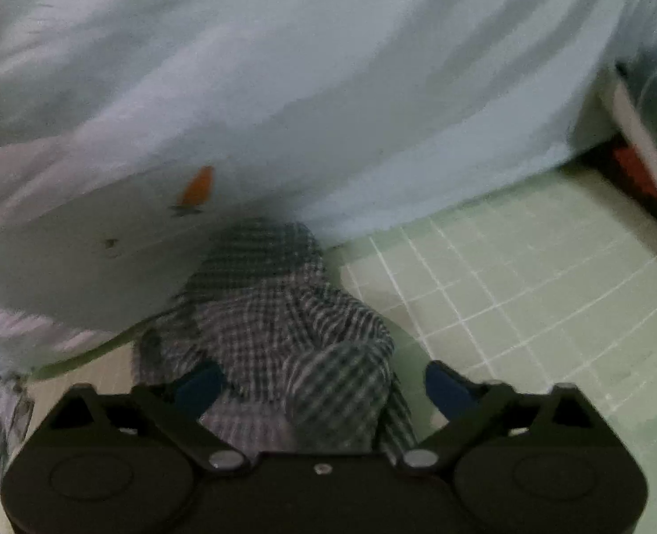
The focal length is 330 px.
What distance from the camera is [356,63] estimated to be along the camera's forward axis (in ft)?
0.828

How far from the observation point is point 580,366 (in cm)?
20.4

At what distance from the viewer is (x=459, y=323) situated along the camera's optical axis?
0.283m

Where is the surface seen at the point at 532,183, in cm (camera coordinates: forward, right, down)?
(38.6, 28.2, -11.9)

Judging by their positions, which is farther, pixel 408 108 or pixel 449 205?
pixel 449 205

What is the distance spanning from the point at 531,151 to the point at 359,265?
0.263 m

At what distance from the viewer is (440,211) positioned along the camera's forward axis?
39.7cm

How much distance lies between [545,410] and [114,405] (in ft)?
0.369

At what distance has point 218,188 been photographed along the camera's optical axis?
0.316 m

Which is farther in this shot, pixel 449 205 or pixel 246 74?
pixel 449 205

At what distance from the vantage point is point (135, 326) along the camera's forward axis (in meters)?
0.437

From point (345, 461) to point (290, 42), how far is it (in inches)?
11.41

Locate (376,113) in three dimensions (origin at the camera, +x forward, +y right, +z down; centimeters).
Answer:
(29.1, 4.6, -14.7)

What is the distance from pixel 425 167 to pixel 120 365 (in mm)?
531

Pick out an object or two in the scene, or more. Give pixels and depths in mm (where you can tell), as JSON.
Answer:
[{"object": "checked shirt", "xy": [274, 329]}, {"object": "pale blue quilt", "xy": [319, 107], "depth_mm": 277}]

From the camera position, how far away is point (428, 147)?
1.067ft

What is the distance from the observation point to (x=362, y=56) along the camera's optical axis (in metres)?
0.248
